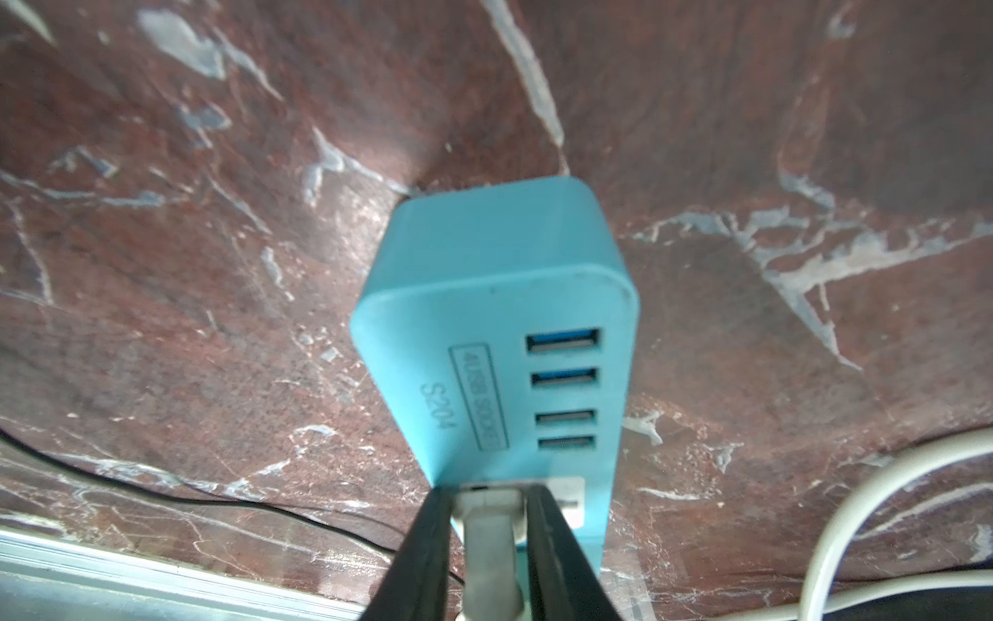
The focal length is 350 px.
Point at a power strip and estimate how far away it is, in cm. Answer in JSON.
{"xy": [494, 320], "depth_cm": 5.8}
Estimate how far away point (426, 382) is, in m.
0.067
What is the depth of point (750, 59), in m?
0.061
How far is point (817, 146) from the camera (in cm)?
7.0
